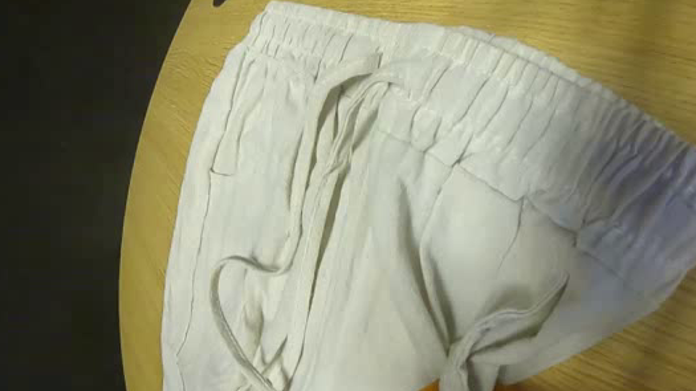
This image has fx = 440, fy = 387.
Q: So how far is the pale trousers at (401, 248) from pixel (644, 200) (centimetres)?
A: 8.5
Q: between pixel (670, 190) and pixel (440, 316) which is further from camera
A: pixel (440, 316)
Q: The pale trousers at (401, 248) — depth (centimetres)?
A: 15.1
Q: Length of the straight line joining pixel (619, 166) and pixel (656, 373) (centimetres)?
A: 7.5
Q: Say whether pixel (656, 373) sits closer to the lens than pixel (401, 288) does.
A: yes
Q: What is the distance between the camera and pixel (619, 166) (centimetres)?
A: 10.4
Q: For this image, determine the depth of pixel (292, 225). (Unit: centimetres)
A: 20.7
Q: Depth of pixel (644, 200) from the viewer (centimetres)?
A: 9.7
